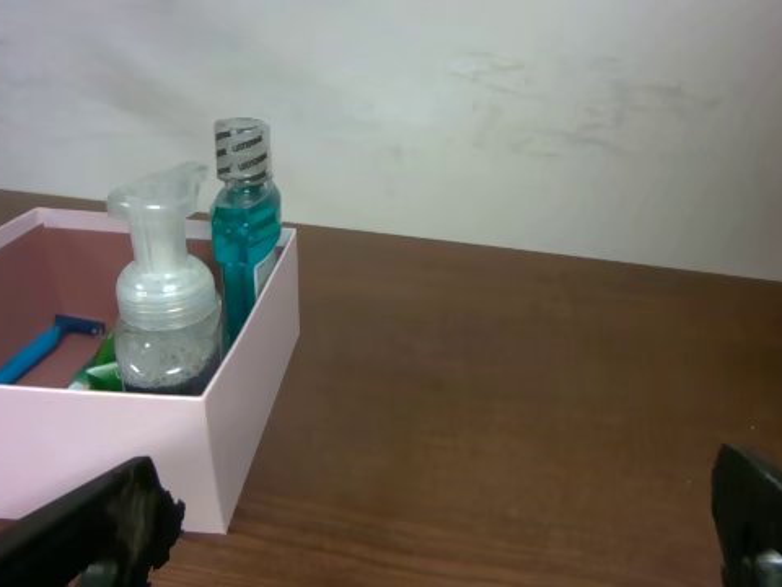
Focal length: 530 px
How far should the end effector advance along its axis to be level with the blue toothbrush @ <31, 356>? 23.9 centimeters
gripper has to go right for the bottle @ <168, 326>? no
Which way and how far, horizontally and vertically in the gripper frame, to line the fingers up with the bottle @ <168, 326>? 11.0 centimeters to the left, 4.0 centimeters down
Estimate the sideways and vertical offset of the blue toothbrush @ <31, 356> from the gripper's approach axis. 26.8 centimeters to the left, 12.0 centimeters down
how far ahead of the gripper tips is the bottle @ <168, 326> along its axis 13.3 centimeters
